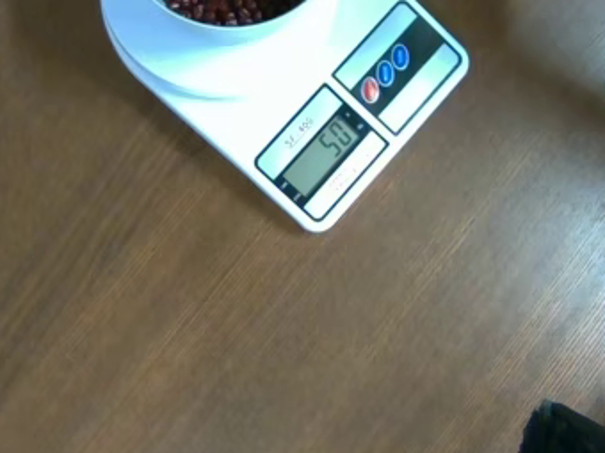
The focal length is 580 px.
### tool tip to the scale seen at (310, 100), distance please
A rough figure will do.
28 centimeters from the fingertips.

